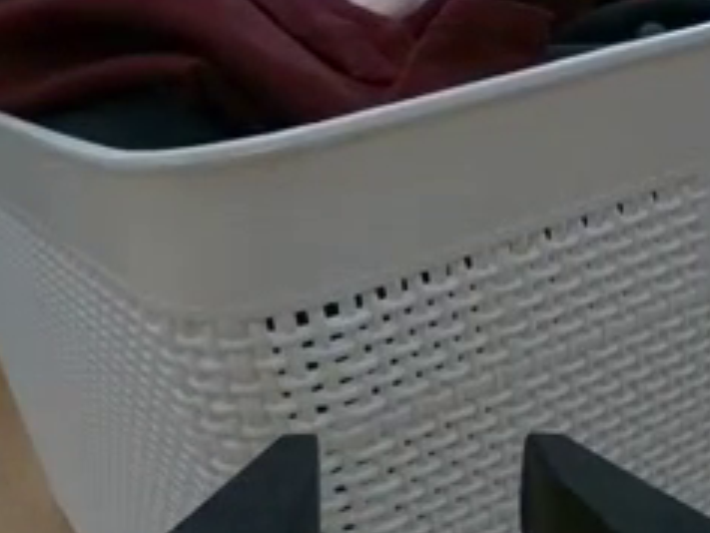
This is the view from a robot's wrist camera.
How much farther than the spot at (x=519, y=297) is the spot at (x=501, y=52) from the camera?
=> 10.2 cm
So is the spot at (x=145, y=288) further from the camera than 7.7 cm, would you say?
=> Yes
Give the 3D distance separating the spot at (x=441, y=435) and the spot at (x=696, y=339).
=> 5.8 cm
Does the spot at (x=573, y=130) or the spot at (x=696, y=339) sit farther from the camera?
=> The spot at (x=696, y=339)
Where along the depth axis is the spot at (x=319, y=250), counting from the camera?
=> 14.6 cm
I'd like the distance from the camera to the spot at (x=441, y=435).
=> 16.7 cm
